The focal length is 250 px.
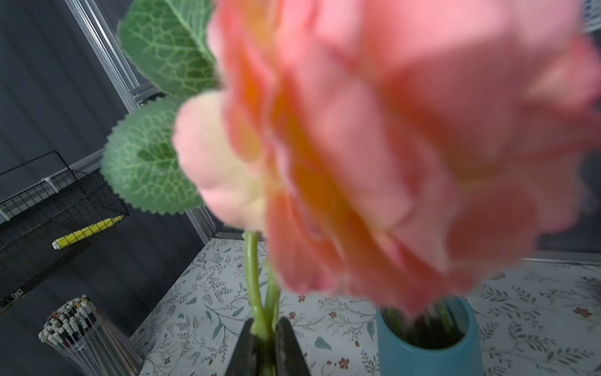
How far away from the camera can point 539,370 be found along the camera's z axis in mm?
352

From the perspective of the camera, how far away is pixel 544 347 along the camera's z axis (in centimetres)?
36.9

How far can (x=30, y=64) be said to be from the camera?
467mm

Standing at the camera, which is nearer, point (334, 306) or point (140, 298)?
point (334, 306)

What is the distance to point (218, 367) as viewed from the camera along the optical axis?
1.473 feet

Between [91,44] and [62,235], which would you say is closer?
[62,235]

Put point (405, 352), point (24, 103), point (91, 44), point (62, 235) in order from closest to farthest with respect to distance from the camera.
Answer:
point (405, 352)
point (62, 235)
point (24, 103)
point (91, 44)

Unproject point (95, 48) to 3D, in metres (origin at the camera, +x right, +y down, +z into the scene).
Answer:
(-0.520, -0.332, 0.576)

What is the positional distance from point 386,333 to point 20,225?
0.666 meters

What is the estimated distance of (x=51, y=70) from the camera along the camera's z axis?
497 millimetres

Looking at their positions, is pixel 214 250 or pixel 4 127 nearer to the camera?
pixel 4 127

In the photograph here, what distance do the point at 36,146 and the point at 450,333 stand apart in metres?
0.757

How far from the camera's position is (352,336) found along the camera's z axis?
438 mm

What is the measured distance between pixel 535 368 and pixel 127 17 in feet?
1.697

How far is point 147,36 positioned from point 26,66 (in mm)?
690

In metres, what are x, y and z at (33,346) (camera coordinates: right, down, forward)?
(-0.548, 0.304, 0.445)

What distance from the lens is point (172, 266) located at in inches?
28.95

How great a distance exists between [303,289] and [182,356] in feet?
1.903

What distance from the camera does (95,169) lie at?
547mm

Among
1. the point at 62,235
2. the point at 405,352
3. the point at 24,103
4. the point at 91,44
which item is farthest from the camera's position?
the point at 91,44

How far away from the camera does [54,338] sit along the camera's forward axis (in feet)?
1.231

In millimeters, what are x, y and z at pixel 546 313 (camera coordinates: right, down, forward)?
(345, 167, 402)

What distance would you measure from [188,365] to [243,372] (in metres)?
0.533
